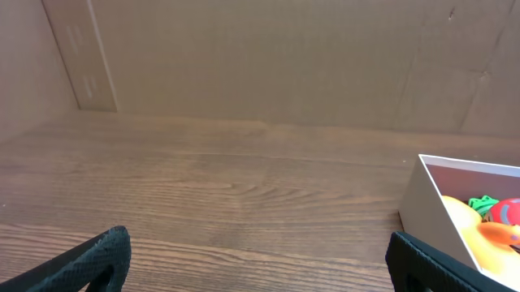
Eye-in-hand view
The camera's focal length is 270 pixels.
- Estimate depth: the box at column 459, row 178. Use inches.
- ~12.4 in.
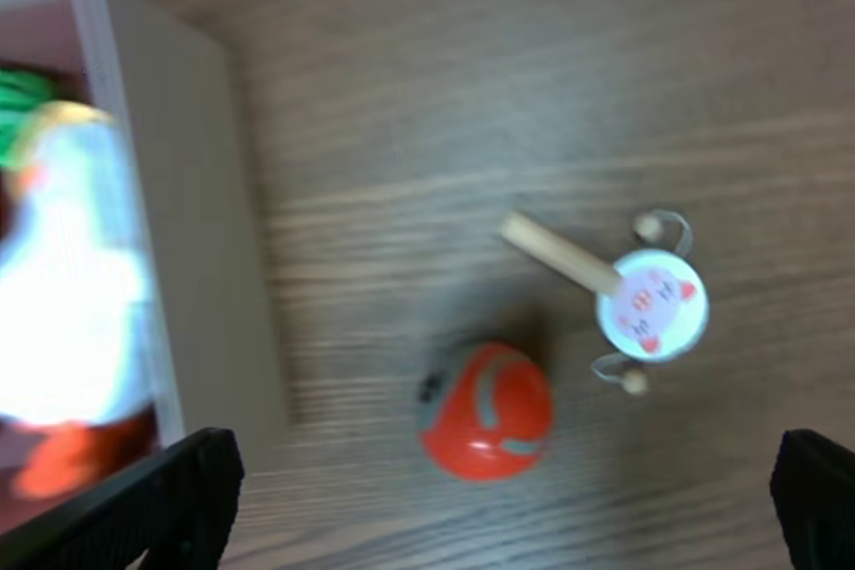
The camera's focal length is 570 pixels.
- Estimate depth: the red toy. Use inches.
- ~8.5 in.
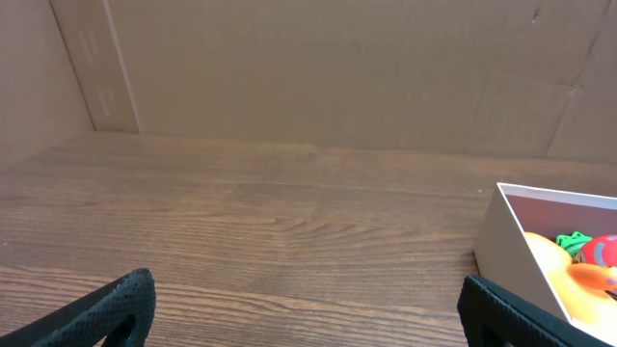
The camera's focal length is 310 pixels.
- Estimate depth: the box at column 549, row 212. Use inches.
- ~12.4 in.
